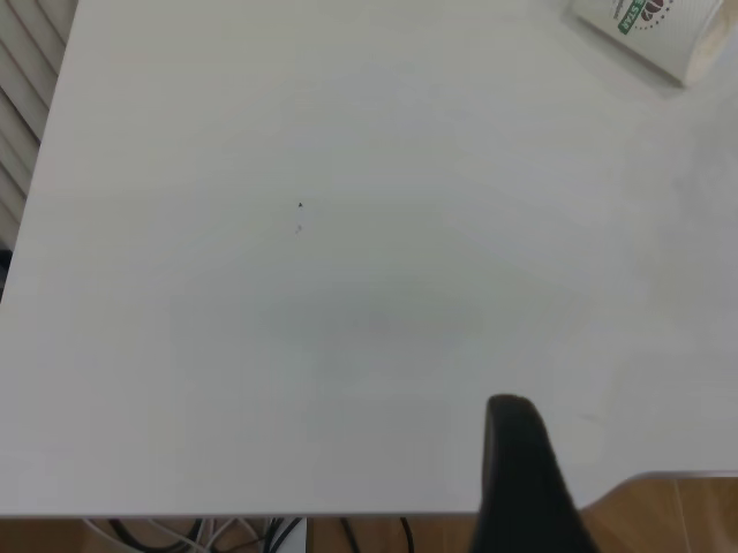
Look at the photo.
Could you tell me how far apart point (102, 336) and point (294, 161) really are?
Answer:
roughly 20.2 centimetres
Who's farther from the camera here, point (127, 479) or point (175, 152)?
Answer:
point (175, 152)
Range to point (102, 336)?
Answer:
roughly 51.6 centimetres
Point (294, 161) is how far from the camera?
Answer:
roughly 57.8 centimetres
